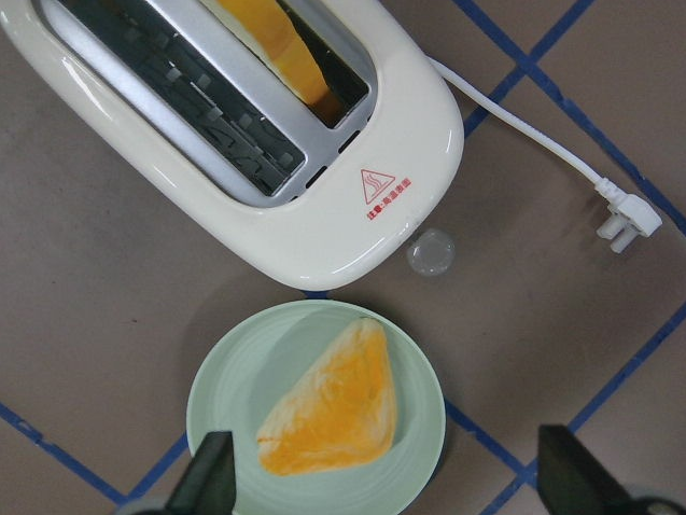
How far does the camera sit from the point at (504, 153)? Use cm.
Depth: 37.9cm.
Is the point at (423, 213) at a shallower depth than the point at (583, 178)? Return a boolean.
true
Length of the straight line joining the point at (185, 224) and the point at (423, 213)? Use cm.
It comes to 21.7cm.
Of the point at (445, 113) and the point at (185, 224), which lies nearer to the camera?
The point at (445, 113) sits closer.
I need to know which is nearer the camera, the point at (429, 157) or the point at (371, 497).
The point at (429, 157) is closer to the camera.
What's the straight distance from the point at (371, 497) over to the point at (445, 113)? Use cm.
I'd say 32.3cm.
How far is the point at (429, 157) located from the point at (504, 153)? Use cm.
The distance is about 18.1cm.
